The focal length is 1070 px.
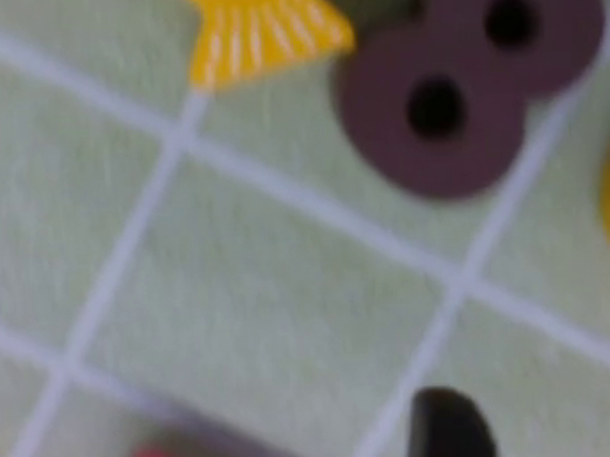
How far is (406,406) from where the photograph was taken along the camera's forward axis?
173 mm

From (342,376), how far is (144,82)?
0.06 m

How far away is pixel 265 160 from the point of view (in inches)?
6.31

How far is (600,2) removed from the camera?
0.15 m

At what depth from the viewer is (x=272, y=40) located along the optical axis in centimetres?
14.4

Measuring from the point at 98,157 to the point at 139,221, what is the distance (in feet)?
0.04

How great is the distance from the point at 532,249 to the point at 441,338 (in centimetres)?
2.0

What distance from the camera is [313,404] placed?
0.562ft

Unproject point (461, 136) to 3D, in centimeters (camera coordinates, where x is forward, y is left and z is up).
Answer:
(14.9, -2.2, 1.3)

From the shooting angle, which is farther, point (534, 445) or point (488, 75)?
point (534, 445)

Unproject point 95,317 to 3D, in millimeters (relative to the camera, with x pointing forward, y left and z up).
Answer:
(165, 32, -14)

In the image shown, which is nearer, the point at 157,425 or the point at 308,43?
the point at 308,43

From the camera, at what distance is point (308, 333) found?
16.8 centimetres

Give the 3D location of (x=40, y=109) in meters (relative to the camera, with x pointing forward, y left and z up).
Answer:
(0.155, 0.039, 0.017)

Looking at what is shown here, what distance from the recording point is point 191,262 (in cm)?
16.4

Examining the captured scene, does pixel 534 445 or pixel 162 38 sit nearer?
pixel 162 38

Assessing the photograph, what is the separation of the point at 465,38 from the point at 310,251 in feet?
0.13

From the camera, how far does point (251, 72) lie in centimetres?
14.5

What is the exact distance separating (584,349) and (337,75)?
60mm

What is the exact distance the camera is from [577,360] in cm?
17.2

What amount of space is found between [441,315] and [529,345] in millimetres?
15
